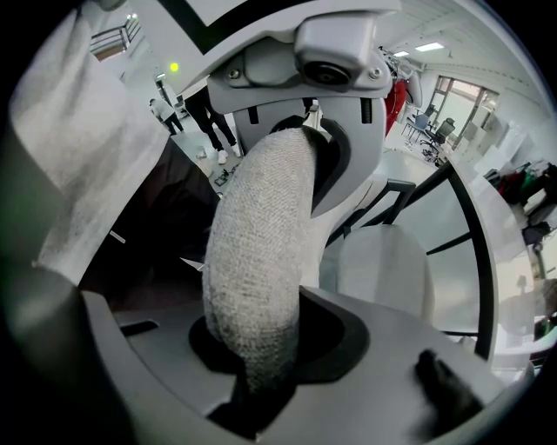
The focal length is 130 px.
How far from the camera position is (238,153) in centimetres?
147.9
